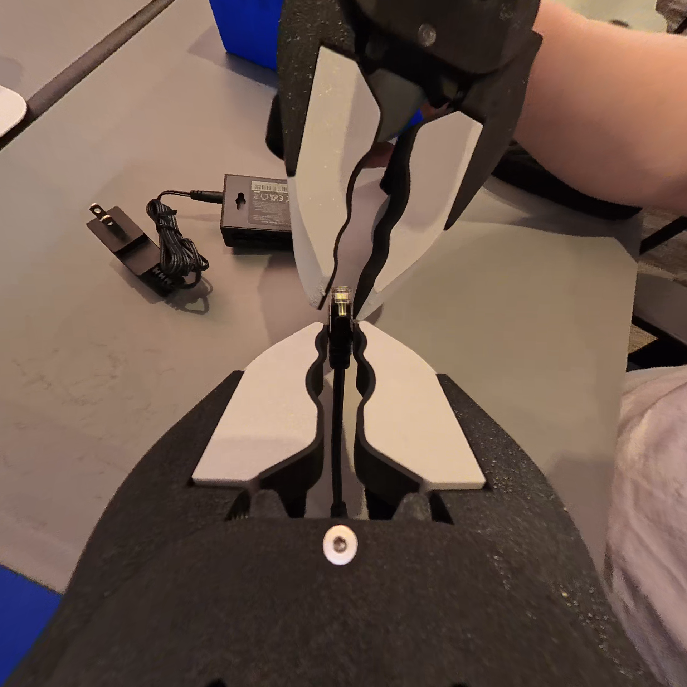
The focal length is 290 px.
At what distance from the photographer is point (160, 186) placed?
0.261 meters

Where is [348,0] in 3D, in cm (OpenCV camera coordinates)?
(0.2, -11.2, 9.4)

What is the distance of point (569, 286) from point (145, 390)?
1.191ft

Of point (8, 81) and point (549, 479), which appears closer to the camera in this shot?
point (549, 479)

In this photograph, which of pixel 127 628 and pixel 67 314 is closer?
pixel 127 628

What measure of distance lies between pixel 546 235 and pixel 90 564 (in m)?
0.361

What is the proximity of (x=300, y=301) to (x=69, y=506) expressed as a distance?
0.203 metres

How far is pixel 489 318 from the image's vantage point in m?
0.247

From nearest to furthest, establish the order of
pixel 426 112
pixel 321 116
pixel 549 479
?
pixel 321 116, pixel 426 112, pixel 549 479

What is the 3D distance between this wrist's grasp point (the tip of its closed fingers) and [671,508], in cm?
29.1

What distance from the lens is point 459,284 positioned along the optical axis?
25.5cm

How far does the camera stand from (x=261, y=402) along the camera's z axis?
3.28 inches

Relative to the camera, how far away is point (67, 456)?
190 mm

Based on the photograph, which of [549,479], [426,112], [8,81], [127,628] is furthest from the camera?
[8,81]

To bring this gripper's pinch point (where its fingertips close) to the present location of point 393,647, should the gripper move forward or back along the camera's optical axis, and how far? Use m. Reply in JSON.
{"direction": "back", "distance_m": 0.105}

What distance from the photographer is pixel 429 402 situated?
0.278 ft

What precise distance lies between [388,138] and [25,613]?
321 millimetres

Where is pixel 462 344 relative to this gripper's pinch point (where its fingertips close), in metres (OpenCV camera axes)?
(0.099, 0.009, 0.093)

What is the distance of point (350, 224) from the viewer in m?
0.265

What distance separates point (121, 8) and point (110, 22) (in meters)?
0.028

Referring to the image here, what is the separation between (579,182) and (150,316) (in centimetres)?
38.1

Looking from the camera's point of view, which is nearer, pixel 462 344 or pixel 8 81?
pixel 462 344

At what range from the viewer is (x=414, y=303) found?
0.246m

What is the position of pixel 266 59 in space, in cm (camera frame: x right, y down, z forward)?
(-8.3, -30.6, 31.0)

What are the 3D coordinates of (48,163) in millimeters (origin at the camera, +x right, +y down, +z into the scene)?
(-265, -162, 259)

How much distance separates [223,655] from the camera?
0.038 metres

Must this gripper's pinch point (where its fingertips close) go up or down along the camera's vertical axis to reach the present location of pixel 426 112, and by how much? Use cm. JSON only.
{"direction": "up", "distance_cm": 10.9}
